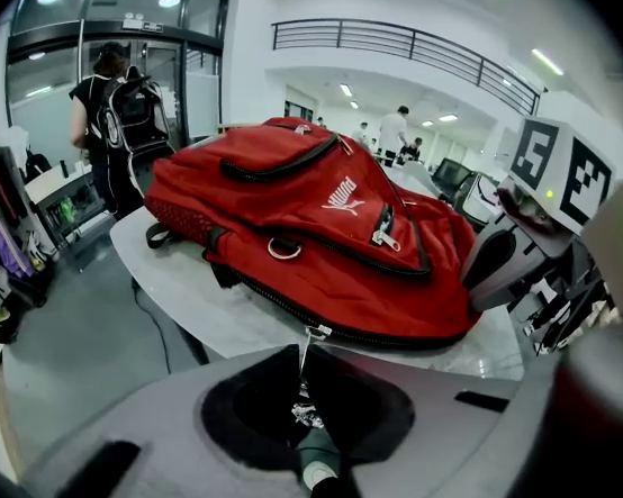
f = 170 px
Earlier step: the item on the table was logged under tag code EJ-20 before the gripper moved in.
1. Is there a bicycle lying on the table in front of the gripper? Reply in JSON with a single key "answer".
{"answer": "no"}
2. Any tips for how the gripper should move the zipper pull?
Grip the tab firmly, pull along the track
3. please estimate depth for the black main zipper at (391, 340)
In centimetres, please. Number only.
11.6
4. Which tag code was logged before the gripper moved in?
The tag code logged was EJ-20.
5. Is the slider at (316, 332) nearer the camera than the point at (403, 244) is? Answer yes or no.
Yes
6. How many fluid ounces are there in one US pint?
There are 16 fluid ounces in one US pint.
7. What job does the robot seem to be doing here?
Working a bag's zipper
